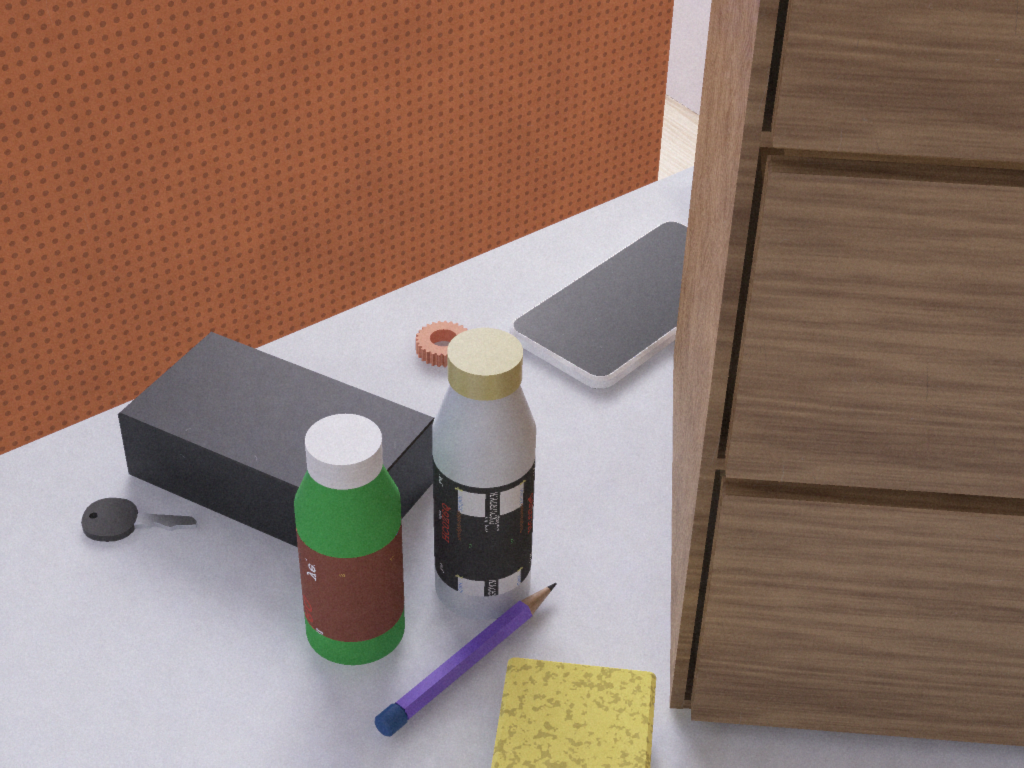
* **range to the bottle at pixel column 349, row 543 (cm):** 64.3
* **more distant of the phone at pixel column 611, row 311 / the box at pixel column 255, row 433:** phone
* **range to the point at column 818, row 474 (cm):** 57.0
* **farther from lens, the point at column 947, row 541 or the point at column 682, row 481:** point at column 682, row 481
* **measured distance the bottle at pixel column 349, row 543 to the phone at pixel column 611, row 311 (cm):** 27.4
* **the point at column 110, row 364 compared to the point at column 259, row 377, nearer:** point at column 259, row 377
